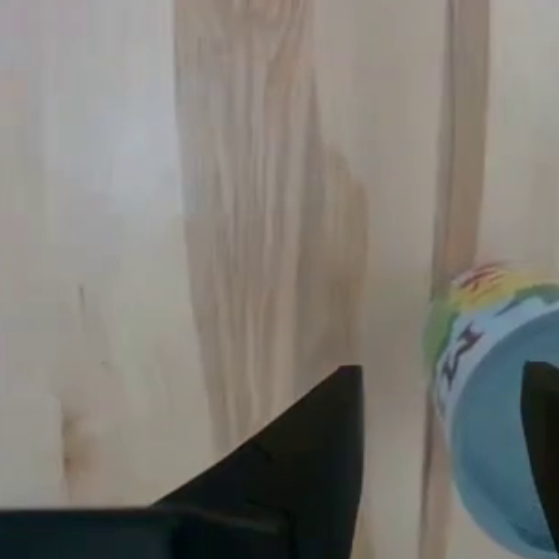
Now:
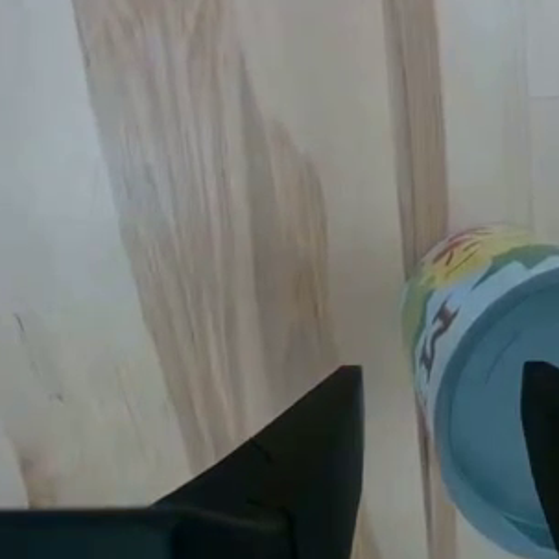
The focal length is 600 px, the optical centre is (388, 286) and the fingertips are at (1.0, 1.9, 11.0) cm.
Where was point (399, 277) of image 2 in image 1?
[425, 297]
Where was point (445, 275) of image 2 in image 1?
[471, 301]
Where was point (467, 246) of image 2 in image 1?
[492, 278]
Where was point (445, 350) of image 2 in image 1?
[467, 366]
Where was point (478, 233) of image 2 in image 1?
[502, 268]
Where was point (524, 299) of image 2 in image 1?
[542, 331]
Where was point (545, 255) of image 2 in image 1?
out of view
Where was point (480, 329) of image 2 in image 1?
[500, 351]
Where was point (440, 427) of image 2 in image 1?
[456, 435]
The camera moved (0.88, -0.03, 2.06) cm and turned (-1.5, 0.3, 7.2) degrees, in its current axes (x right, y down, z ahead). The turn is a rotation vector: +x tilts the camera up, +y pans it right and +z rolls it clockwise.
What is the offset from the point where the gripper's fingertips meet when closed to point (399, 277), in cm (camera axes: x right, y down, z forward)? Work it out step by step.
Same point in image 1: (425, 297)
Lens distortion: small
With the camera's turn undone = (425, 297) rotated by (1.5, -0.3, -7.2) degrees = (422, 277)
Disparity in x = 422 - 399 = 23 px
Pixels from centre = 422 - 388 = 34 px
Depth = (focal length * move right - pixels from centre * move ahead) / disparity = (600 * 0.88 - 34 * 2.06) / 23 = (528 - 70.04) / 23 = 457.96 / 23 = 19.9 cm
Right of the camera = (x - centre x) * depth / focal length = (399 - 388) * 19.9 / 600 = 0.4 cm
Down from the camera = (y - centre y) * depth / focal length = (277 - 286) * 19.9 / 600 = -0.3 cm
Offset = (right, down, depth) - fingertips = (0.4, -0.3, 19.9) - (1.0, 1.9, 11.0) = (-0.6, -2.2, 8.9) cm
Would closing now pinch that exact spot? no
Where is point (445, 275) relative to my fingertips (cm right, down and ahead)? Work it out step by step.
Same point in image 1: (471, 301)
Lens distortion: small
With the camera's turn undone = (471, 301) rotated by (1.5, -0.3, -7.2) degrees = (468, 275)
Disparity in x = 468 - 445 = 23 px
Pixels from centre = 468 - 388 = 80 px
Depth = (focal length * move right - pixels from centre * move ahead) / disparity = (600 * 0.88 - 80 * 2.06) / 23 = (528 - 164.8) / 23 = 363.2 / 23 = 15.8 cm
Right of the camera = (x - centre x) * depth / focal length = (445 - 388) * 15.8 / 600 = 1.5 cm
Down from the camera = (y - centre y) * depth / focal length = (275 - 286) * 15.8 / 600 = -0.3 cm
Offset = (right, down, depth) - fingertips = (1.5, -0.3, 15.8) - (1.0, 1.9, 11.0) = (0.5, -2.2, 4.8) cm
Would closing now pinch that exact spot? no
